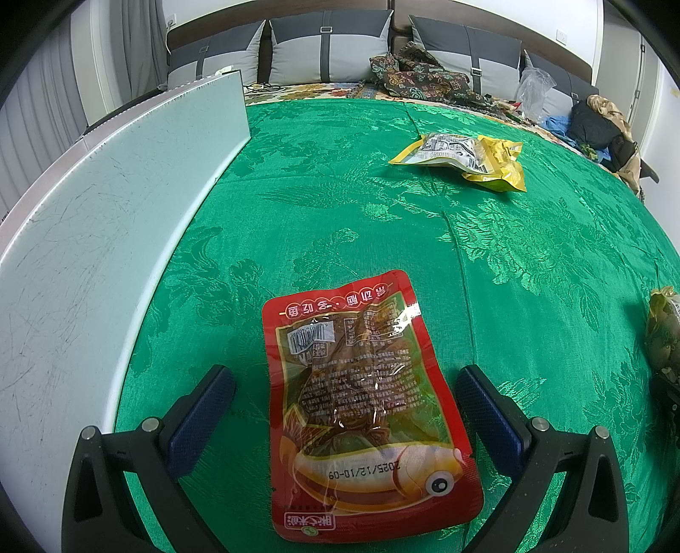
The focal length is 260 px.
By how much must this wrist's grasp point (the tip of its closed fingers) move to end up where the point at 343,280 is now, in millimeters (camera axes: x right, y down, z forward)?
(0, -40, 12)

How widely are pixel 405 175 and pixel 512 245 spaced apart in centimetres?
11.0

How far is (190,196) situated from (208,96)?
106 millimetres

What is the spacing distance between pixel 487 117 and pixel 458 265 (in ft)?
2.874

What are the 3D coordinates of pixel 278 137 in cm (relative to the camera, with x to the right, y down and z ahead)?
(-8.0, -19.0, 27.7)

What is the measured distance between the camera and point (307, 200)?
18.9 cm

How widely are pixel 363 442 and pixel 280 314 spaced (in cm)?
7.2

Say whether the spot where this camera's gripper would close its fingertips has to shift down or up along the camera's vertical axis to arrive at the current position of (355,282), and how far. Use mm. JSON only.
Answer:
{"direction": "up", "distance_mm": 39}

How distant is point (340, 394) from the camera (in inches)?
3.80

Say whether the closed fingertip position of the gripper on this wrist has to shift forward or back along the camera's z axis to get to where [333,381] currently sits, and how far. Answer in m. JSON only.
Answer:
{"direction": "back", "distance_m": 0.031}

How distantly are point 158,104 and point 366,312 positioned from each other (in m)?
0.202

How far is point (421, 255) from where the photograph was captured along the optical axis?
15.4 cm

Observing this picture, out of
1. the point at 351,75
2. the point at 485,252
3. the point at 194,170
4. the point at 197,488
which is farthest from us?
the point at 351,75

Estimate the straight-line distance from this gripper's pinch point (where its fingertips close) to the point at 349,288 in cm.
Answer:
3.7

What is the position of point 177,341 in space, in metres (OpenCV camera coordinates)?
(-0.091, 0.027, 0.120)

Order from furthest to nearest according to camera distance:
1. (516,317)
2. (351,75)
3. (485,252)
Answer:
(351,75) → (485,252) → (516,317)

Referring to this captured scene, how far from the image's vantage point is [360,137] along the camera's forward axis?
26.9cm

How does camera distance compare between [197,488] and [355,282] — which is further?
[355,282]

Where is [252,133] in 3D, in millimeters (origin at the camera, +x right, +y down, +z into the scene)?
(-124, -215, 295)

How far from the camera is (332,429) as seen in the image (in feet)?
0.292

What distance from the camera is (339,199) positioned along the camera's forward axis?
0.622ft

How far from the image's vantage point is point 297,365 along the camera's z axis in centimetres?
10.9

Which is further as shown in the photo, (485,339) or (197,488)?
(485,339)

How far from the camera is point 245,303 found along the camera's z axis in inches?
5.30

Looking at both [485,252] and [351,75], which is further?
[351,75]

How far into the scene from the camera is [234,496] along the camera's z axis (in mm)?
77
